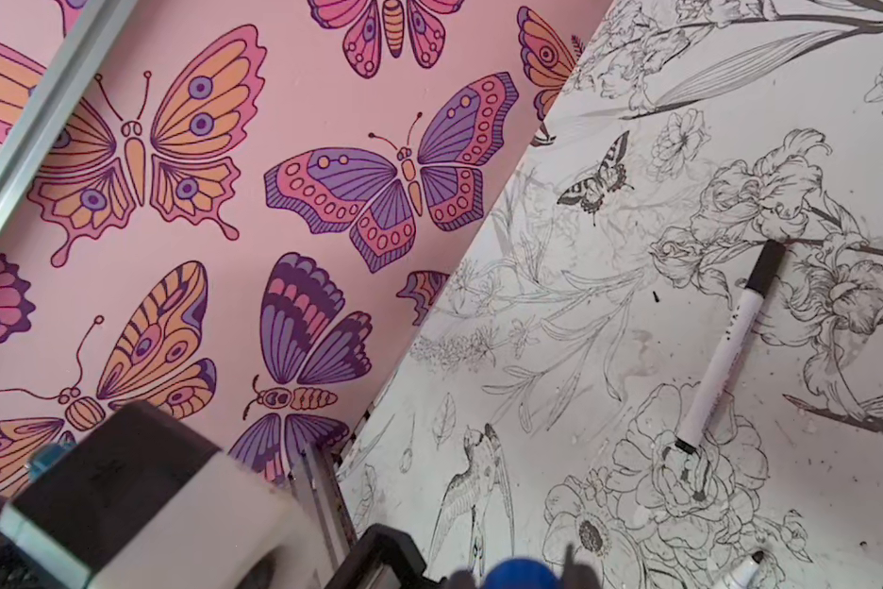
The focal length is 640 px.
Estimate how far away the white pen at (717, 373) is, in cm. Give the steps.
Real size ≈ 13.7 cm
Edges: (683, 449), (778, 241)
Size in the image = sqrt((778 - 683)^2 + (449 - 241)^2) = 229 px
Depth = focal length * real size / size in the image = 640 * 13.7 / 229 = 38.3 cm
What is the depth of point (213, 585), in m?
0.107
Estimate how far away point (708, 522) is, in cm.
37.3
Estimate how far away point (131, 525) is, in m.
0.113
